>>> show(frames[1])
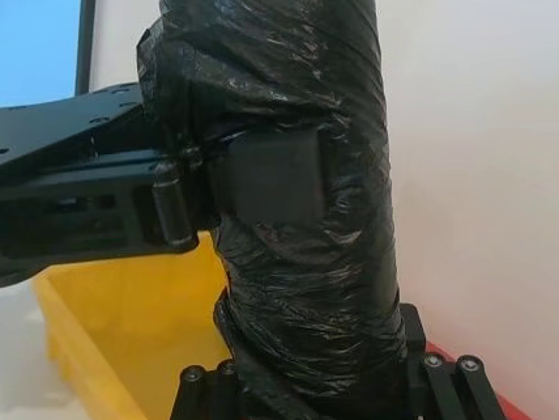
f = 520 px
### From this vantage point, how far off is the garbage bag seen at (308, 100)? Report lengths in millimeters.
Around 102 millimetres

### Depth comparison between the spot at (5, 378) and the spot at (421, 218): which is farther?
The spot at (421, 218)

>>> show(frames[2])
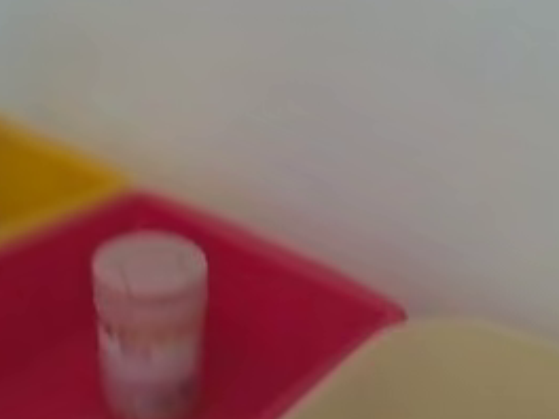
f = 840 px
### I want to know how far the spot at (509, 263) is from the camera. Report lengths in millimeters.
Around 396 millimetres

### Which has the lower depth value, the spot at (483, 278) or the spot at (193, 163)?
The spot at (483, 278)

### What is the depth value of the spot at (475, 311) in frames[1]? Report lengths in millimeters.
Around 434 millimetres

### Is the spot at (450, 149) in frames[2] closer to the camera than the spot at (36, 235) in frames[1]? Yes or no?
No

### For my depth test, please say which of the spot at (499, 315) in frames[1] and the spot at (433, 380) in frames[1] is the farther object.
The spot at (499, 315) in frames[1]

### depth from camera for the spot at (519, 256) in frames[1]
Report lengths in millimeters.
Around 401 millimetres

